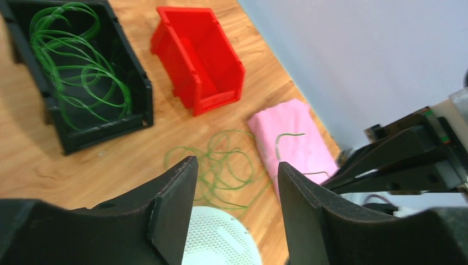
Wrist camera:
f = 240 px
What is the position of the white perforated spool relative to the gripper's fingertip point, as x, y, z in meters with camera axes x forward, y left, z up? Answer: (0.166, 0.024, -0.127)
